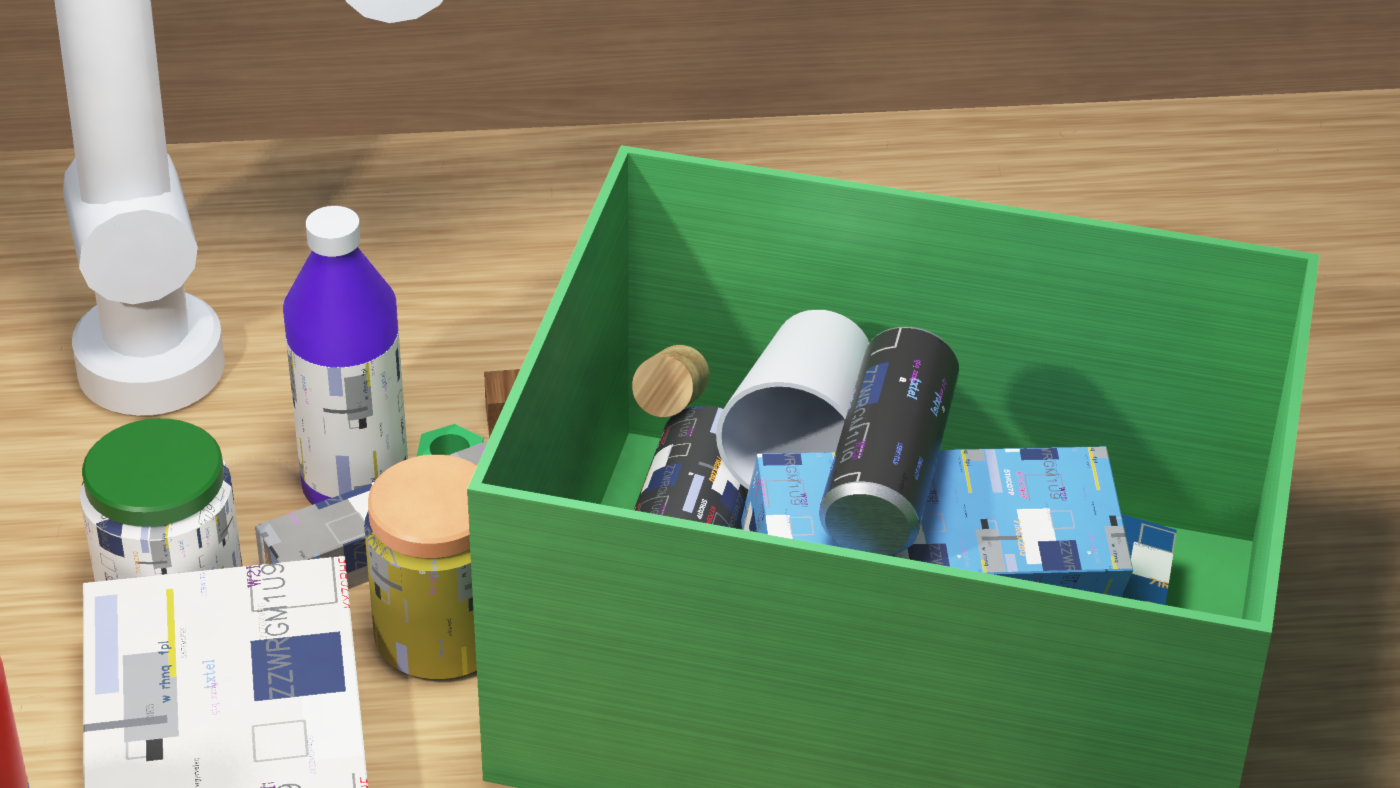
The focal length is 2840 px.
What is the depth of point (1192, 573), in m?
1.691
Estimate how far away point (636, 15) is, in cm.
331.4
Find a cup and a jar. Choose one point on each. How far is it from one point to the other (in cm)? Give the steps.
Cup: at (789, 413), depth ~ 164.2 cm
Jar: at (422, 566), depth ~ 155.8 cm
Gap in the image plane ~ 22.0 cm
Depth gap = 164.2 - 155.8 = 8.4 cm
Total distance = sqrt(gap in the image plane**2 + depth gap**2) = sqrt(22.0**2 + 8.4**2) = 23.5 cm
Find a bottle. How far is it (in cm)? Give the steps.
Pixel: (343, 362)
Edge pixels: (288, 358), (399, 347)
Span in pixels = sqrt((399 - 288)**2 + (358 - 347)**2) = 112 px
Actual span ~ 6.4 cm
Distance = focal length * actual span / span in pixels = 2840 * 6.4 / 112 = 162.3 cm
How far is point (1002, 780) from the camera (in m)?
1.464
